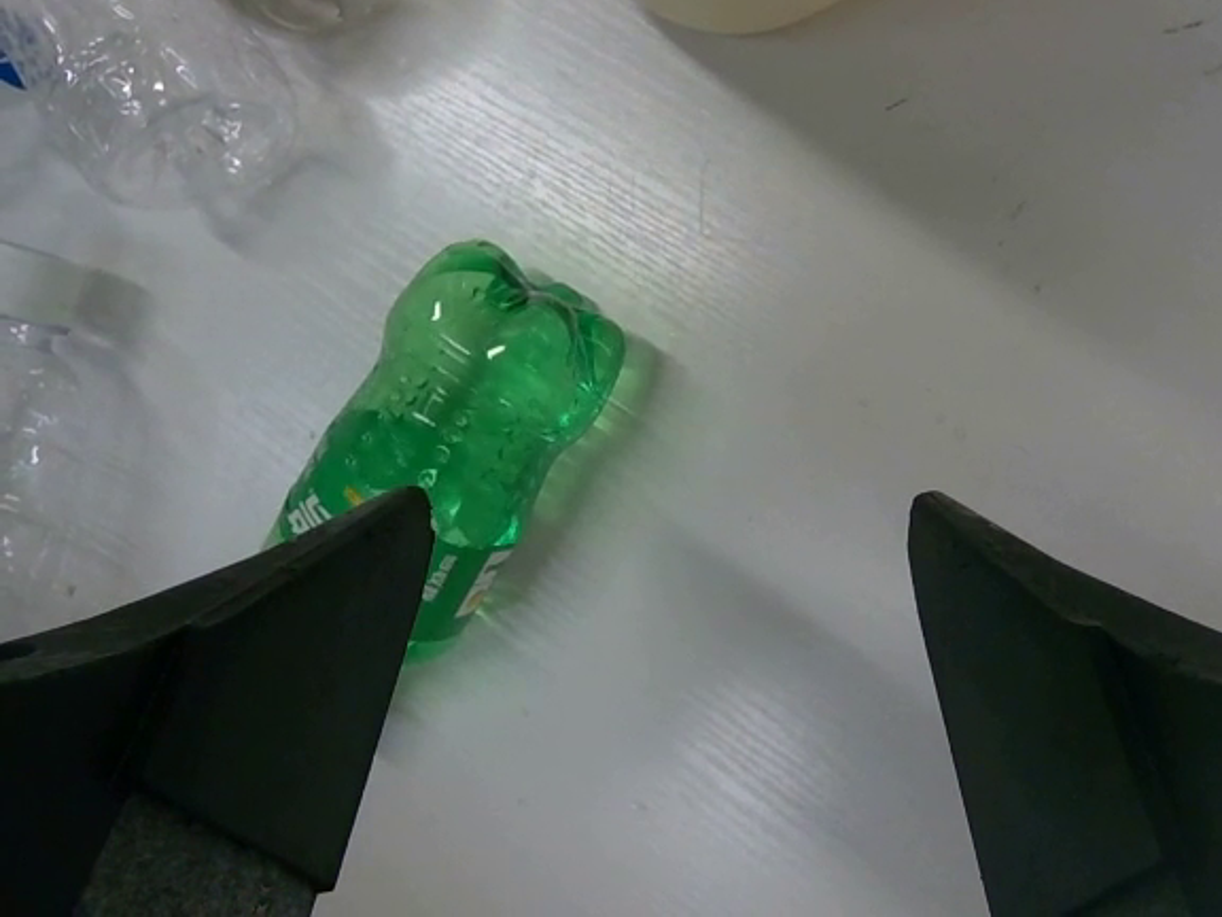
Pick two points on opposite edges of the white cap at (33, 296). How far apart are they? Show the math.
Real span ≈ 2.1 cm
Edges: (27, 322), (44, 254)
Span in pixels = √((44 - 27)² + (322 - 254)²) = 70 px
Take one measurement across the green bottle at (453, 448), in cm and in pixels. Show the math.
Real span ≈ 5.6 cm
Edges: (359, 389), (533, 499)
Span in pixels = √((533 - 359)² + (499 - 389)²) = 206 px
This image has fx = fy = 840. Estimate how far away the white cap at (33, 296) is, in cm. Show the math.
Depth = focal length · real span / span in pixels = 840 · 2.1 / 70 = 25.2 cm
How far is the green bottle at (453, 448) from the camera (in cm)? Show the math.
Depth = focal length · real span / span in pixels = 840 · 5.6 / 206 = 22.8 cm
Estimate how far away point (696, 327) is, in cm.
25.3
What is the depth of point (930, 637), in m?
0.14
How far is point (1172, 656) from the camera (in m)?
0.07
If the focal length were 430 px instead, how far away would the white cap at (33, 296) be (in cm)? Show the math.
Depth = focal length · real span / span in pixels = 430 · 2.1 / 70 = 12.9 cm
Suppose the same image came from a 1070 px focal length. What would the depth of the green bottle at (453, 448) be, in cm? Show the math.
Depth = focal length · real span / span in pixels = 1070 · 5.6 / 206 = 29.1 cm
